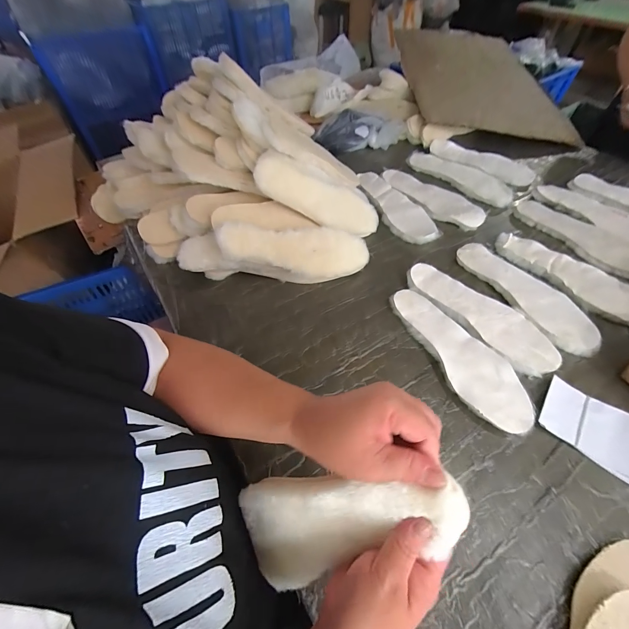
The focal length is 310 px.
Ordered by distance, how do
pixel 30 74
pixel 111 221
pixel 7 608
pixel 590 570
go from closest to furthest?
1. pixel 7 608
2. pixel 590 570
3. pixel 111 221
4. pixel 30 74

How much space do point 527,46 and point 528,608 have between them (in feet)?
6.05

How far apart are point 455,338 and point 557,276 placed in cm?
26.8

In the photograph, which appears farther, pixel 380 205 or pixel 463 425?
pixel 380 205

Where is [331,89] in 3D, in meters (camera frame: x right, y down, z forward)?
(0.054, -0.712, 0.977)

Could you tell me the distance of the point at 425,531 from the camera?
0.23m

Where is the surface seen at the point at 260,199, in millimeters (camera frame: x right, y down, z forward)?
(-103, -220, 590)

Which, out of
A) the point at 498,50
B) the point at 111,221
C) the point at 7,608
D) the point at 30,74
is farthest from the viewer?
the point at 30,74

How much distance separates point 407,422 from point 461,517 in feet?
0.25

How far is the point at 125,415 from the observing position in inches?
9.15

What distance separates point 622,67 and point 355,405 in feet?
3.98

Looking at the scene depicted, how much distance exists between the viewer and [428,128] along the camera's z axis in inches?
33.57

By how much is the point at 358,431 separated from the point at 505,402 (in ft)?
1.02

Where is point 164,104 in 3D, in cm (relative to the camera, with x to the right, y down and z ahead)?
(-29.3, -41.0, 60.3)

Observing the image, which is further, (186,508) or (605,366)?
(605,366)

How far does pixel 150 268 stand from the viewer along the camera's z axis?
0.61 meters

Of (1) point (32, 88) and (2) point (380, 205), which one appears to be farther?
(1) point (32, 88)

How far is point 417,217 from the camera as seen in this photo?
2.219 feet

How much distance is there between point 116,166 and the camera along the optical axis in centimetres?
65.2

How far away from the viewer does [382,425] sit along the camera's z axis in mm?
228

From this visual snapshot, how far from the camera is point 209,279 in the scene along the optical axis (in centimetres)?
59.6

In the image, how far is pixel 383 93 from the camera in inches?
39.96

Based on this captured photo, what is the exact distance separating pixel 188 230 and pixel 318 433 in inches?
19.26
